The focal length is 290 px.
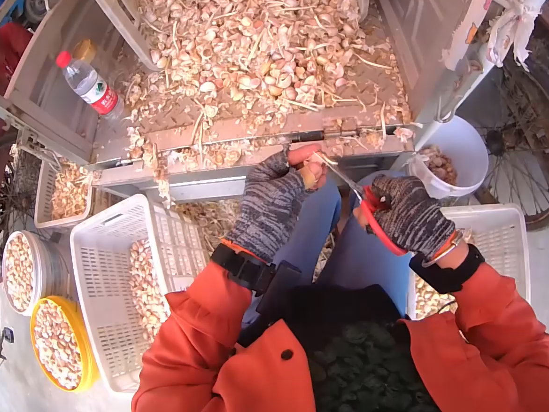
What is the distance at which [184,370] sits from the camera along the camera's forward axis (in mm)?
262

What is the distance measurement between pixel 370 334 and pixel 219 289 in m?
0.172

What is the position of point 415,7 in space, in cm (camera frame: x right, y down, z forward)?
(26.1, -38.2, 40.8)

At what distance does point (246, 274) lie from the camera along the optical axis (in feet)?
1.012

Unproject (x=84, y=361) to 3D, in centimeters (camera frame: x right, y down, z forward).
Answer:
(-58.5, 47.2, 63.6)

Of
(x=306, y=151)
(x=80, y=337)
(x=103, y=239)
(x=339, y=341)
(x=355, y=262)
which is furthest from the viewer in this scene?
(x=103, y=239)

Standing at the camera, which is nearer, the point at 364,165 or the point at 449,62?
the point at 449,62

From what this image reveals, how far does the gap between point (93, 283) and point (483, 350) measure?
3.271 feet

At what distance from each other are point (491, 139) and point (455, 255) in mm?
617

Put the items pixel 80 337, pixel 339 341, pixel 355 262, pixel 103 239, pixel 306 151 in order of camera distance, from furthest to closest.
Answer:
pixel 103 239 → pixel 80 337 → pixel 355 262 → pixel 306 151 → pixel 339 341

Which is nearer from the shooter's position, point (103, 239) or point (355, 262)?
point (355, 262)

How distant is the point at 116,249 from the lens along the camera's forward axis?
37.98 inches

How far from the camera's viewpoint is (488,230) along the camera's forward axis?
774mm

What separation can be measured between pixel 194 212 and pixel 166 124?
475 millimetres

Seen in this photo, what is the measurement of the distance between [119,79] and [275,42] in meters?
0.440

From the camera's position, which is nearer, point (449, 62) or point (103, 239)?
point (449, 62)

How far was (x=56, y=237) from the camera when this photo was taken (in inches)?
43.51

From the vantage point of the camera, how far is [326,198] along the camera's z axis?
0.483 metres

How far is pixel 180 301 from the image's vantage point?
11.64 inches

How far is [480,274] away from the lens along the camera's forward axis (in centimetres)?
26.6

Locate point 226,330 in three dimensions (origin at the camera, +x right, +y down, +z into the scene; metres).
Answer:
(-0.055, 0.136, 0.294)

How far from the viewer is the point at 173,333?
0.927 feet

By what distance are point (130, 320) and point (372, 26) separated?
1155 mm
